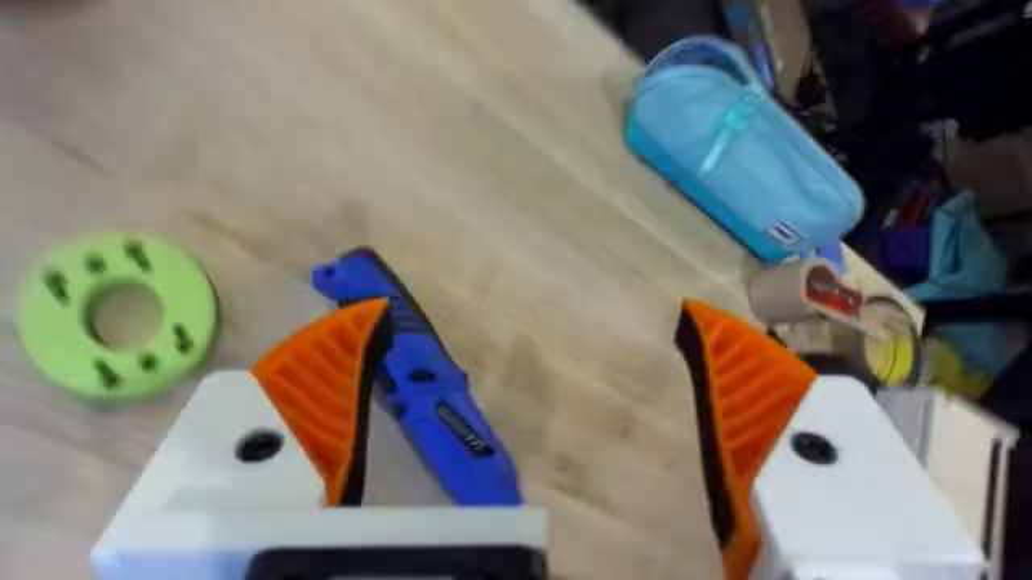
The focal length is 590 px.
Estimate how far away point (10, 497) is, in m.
0.307
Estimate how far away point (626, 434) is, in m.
0.484
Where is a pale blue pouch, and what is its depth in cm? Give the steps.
Location: (740, 147)
Opposite edges: (688, 199), (788, 113)
Span in the image = √((788 - 688)² + (199 - 113)²) = 132 px
True span ≈ 10.7 cm
Distance from the camera = focal length · true span / span in the image = 590 · 10.7 / 132 = 47.8 cm
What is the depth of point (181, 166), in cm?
35.5
